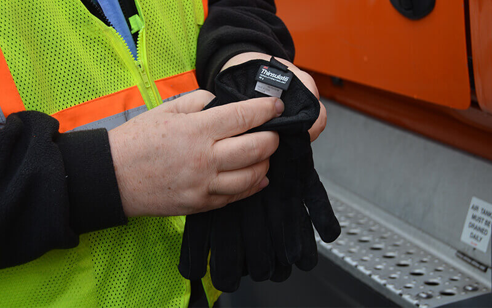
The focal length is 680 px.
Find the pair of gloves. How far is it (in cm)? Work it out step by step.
Position in the image: (270, 209)
Opposite edges: (235, 289), (291, 72)
Apparent size = √((291 − 235)² + (289 − 72)²) = 224 px
Actual size ≈ 23.0 cm
Distance = focal length × actual size / apparent size = 680 × 23.0 / 224 = 69.8 cm
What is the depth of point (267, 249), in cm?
70.3
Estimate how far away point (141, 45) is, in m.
0.689
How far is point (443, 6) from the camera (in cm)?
90.0
